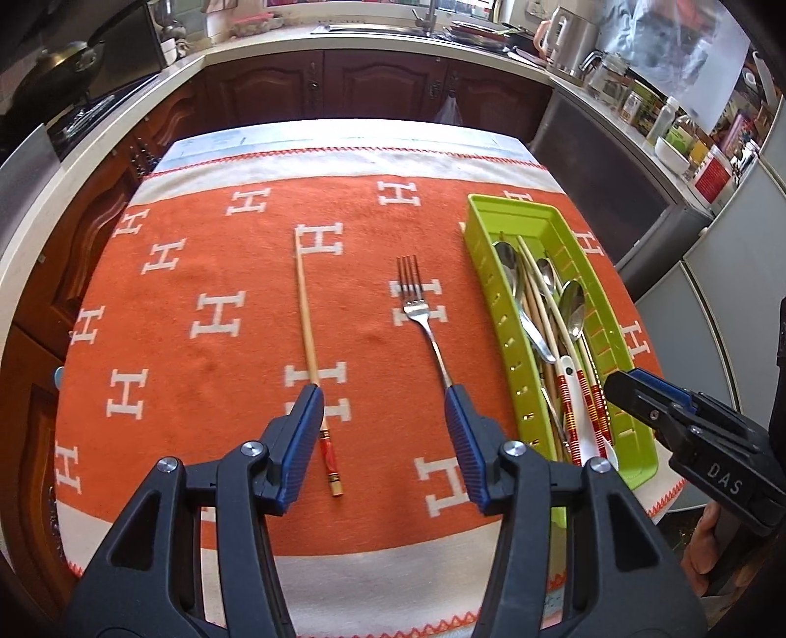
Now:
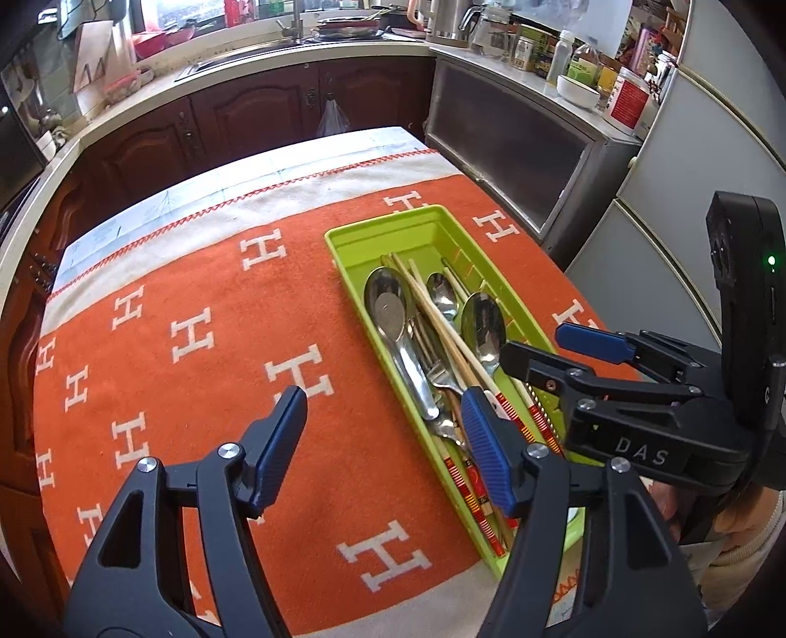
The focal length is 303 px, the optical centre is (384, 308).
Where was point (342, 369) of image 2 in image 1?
[457, 306]
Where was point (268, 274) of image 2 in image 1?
[402, 214]
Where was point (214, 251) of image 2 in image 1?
[351, 181]
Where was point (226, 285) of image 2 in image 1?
[361, 210]
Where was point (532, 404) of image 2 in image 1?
[595, 383]
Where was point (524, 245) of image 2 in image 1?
[606, 266]
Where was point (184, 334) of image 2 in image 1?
[311, 237]
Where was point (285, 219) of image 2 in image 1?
[419, 178]
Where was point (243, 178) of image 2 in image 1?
[379, 135]
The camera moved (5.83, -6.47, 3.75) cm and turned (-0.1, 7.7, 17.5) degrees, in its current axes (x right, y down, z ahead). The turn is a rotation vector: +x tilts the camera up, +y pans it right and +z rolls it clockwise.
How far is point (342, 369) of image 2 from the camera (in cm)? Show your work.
Same point in image 1: (457, 306)
Lens distortion: small
Without the rotation = (457, 306) rotated by (0.1, -7.7, -17.5) degrees = (412, 290)
Parallax in y = 290 - 369 = -79 px
Pixels from centre = 290 - 308 = -18 px
Depth = (focal length * move down - pixels from centre * move ahead) / parallax = (303 * (-6.47) - (-18) * 3.75) / (-79) = (-1960.41 - (-67.5)) / (-79) = -1892.91 / (-79) = 24.0 cm
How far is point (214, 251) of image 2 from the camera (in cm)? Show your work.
Same point in image 1: (351, 181)
Lens distortion: too large to triangulate
Depth by eye ≈ 29.2 cm
